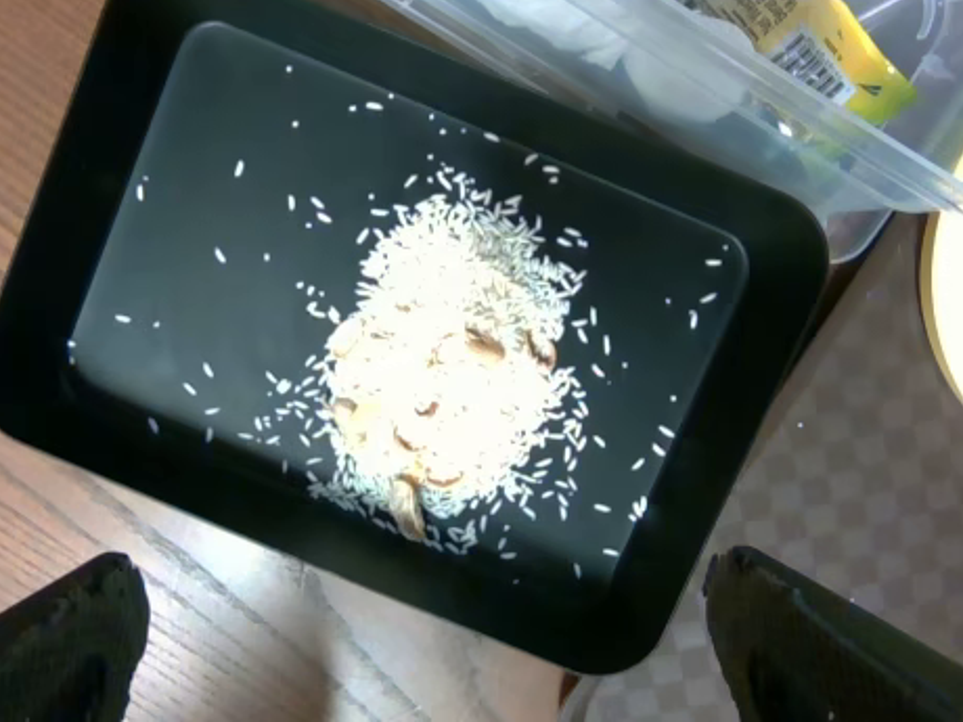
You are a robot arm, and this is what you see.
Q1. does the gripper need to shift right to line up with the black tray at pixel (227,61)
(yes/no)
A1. no

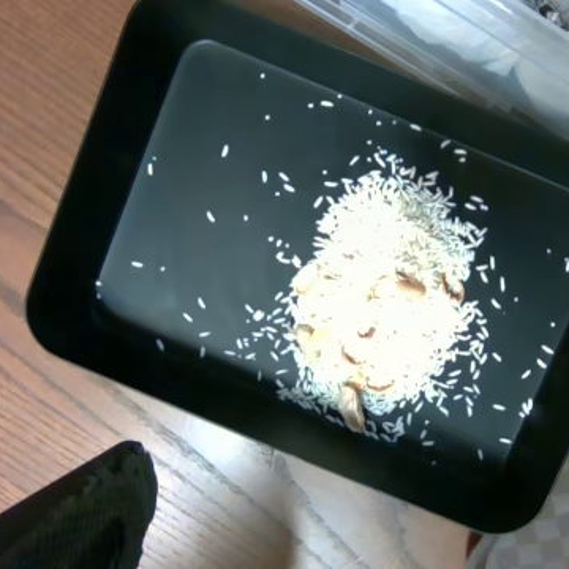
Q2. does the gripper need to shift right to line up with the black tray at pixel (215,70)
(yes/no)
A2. no

